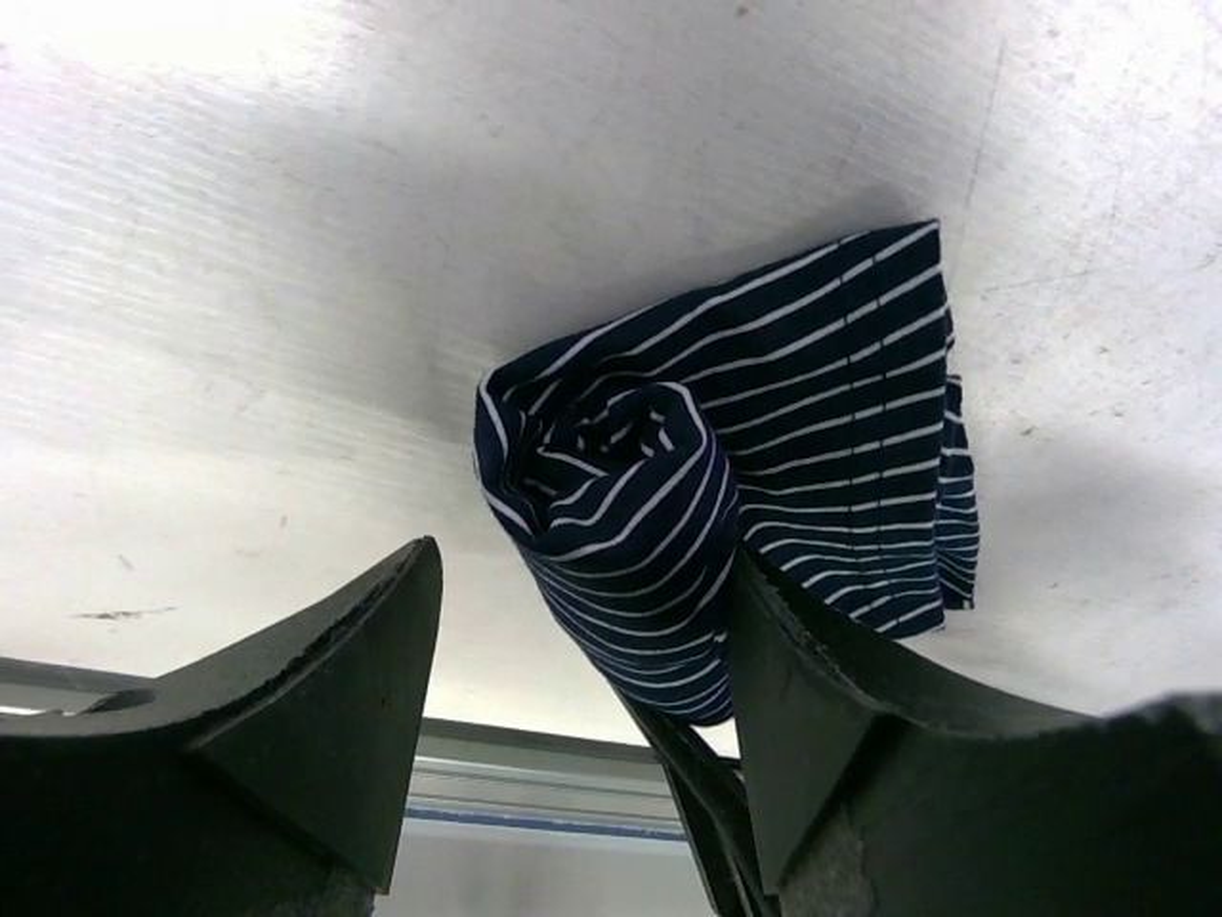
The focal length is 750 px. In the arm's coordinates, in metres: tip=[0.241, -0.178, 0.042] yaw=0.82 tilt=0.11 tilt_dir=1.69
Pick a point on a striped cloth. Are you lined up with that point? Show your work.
Striped cloth: pixel (770, 409)
Where the gripper would land: (581, 553)
Offset right in the picture ≈ 0.038 m
Offset up in the picture ≈ 0.021 m
Picture right, in the arm's axes = (cos(yaw), sin(yaw)) = (cos(0.82), sin(0.82)) = (0.682, 0.731)
Picture up, in the arm's axes = (-sin(yaw), cos(yaw)) = (-0.731, 0.682)
Move = offset right × picture right + offset up × picture up = 0.038 × (0.682, 0.731) + 0.021 × (-0.731, 0.682) = (0.011, 0.042) m
New position = tip + move = (0.241, -0.178) + (0.011, 0.042) = (0.252, -0.136) m
Distance to move = √(0.011² + 0.042²) = 0.043 m
Lined up (within 0.02 m)? 0.043 ≥ 0.02, so no
